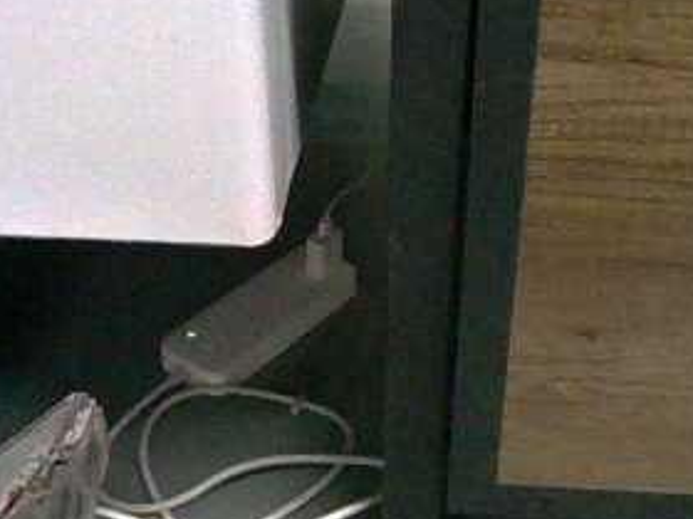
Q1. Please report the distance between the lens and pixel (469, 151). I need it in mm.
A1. around 508mm

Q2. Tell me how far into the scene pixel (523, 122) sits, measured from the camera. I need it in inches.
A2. around 19.2in

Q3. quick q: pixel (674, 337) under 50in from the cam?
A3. yes

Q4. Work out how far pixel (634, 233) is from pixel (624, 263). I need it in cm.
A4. around 1.9cm

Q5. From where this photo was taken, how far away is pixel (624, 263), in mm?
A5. around 528mm

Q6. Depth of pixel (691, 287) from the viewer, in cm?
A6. around 53.2cm

